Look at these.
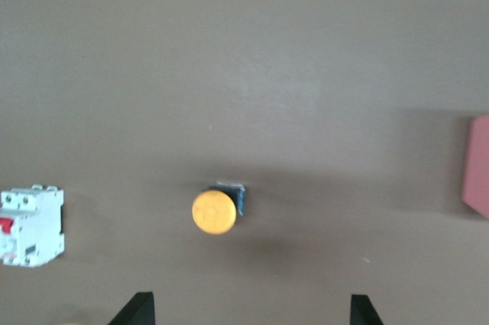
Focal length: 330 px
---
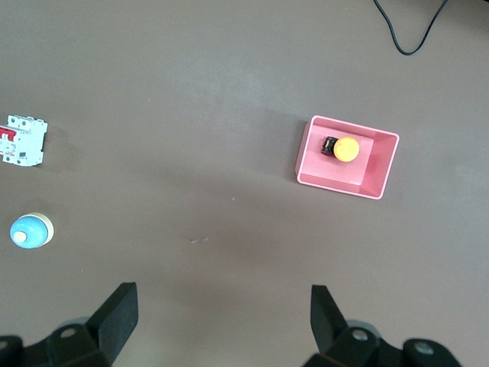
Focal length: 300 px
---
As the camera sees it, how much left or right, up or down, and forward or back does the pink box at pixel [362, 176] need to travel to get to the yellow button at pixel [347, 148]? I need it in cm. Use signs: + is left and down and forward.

(+5.9, -4.0, -9.1)

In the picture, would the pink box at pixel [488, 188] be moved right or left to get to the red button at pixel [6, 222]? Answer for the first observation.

left

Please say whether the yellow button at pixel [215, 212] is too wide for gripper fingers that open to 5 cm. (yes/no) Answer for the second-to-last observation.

no

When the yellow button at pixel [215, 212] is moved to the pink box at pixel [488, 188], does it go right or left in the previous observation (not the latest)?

right

